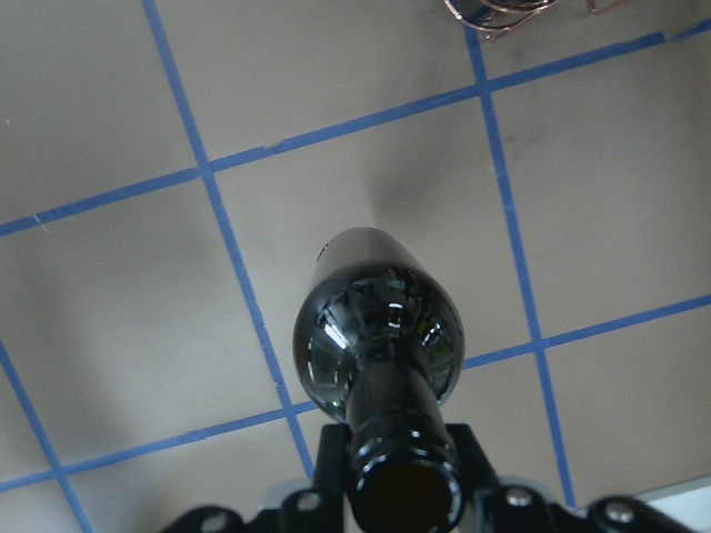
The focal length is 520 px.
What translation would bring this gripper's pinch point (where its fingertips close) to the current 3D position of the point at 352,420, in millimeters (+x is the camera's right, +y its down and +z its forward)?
(-13, -13, -9)

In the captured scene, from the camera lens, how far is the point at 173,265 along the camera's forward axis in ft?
1.51

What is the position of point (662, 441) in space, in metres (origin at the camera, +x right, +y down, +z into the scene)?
(0.304, 0.174, 0.512)

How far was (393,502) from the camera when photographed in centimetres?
12.5

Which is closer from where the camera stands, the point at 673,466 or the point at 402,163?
the point at 402,163

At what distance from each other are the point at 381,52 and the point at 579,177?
200 millimetres

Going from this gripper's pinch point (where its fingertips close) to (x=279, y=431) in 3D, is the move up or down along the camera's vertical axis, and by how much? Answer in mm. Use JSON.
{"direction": "down", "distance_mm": 103}

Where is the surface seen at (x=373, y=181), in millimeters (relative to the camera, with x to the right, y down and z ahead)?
(14, -74, 447)

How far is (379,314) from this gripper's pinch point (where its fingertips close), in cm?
5.4

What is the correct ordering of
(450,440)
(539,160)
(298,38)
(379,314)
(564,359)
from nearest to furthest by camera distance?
(450,440)
(379,314)
(298,38)
(539,160)
(564,359)

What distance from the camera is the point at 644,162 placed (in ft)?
1.47

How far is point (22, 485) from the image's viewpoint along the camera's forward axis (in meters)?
0.51

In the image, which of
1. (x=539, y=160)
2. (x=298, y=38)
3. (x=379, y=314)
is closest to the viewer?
(x=379, y=314)

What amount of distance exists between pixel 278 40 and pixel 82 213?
0.22 metres

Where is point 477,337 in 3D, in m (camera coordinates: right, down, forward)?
(0.111, 0.066, 0.482)

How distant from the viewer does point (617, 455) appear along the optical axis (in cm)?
51.5

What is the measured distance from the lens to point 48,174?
0.44 metres

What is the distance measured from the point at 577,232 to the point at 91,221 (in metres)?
0.43

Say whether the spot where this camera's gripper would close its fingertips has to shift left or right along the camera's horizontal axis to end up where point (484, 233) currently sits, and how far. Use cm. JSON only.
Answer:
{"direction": "right", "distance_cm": 10.1}

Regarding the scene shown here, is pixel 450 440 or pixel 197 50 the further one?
pixel 197 50

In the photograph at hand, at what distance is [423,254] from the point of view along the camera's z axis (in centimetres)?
46.3

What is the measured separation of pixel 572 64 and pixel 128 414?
50.9 cm

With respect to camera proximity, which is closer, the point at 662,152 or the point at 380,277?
the point at 380,277

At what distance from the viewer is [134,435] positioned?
502mm

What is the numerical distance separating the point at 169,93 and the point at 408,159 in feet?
0.68

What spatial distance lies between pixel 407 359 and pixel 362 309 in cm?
2.9

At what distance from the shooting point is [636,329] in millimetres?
483
